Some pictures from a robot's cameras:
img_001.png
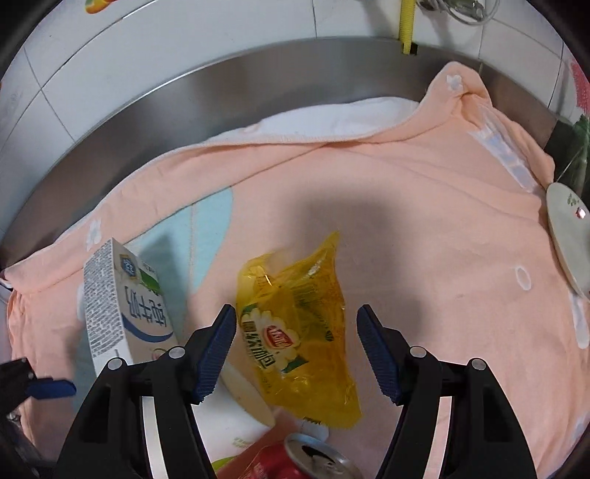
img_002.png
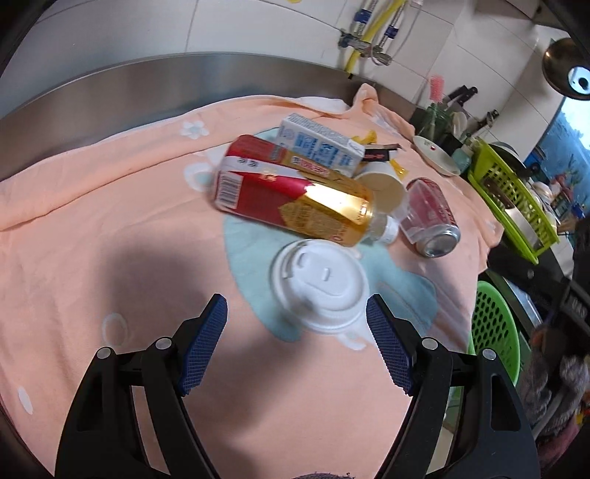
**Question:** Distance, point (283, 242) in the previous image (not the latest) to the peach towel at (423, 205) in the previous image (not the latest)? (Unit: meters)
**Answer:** Best guess: 0.129 meters.

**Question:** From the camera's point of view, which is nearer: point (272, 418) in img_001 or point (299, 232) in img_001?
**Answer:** Looks like point (272, 418) in img_001.

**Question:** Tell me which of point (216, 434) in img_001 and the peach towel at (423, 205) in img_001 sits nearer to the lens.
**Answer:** Point (216, 434) in img_001 is closest.

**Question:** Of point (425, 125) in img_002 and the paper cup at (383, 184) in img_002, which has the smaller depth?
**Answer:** That would be the paper cup at (383, 184) in img_002.

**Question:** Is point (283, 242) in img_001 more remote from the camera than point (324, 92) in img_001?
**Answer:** no

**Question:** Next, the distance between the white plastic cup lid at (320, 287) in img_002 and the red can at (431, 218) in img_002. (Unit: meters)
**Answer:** ~0.166 meters

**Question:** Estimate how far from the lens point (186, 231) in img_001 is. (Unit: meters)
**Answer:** Close to 0.200 meters.

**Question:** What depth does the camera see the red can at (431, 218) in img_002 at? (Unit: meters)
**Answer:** I'd say 0.238 meters.

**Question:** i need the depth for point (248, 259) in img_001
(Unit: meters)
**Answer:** The camera is 0.177 meters from point (248, 259) in img_001.

